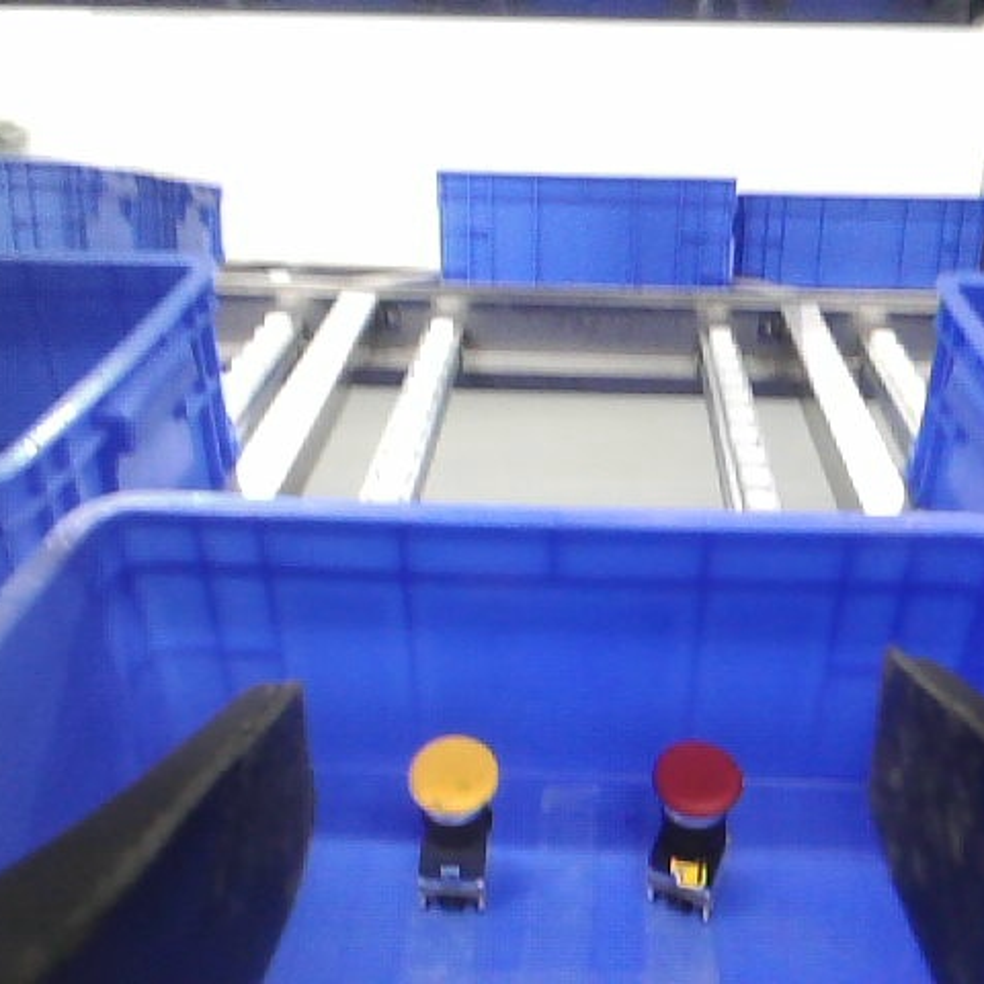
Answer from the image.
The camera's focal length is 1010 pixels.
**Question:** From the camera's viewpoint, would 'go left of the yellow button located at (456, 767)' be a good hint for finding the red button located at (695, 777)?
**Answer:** No

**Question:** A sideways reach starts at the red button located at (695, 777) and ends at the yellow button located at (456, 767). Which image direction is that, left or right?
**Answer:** Left

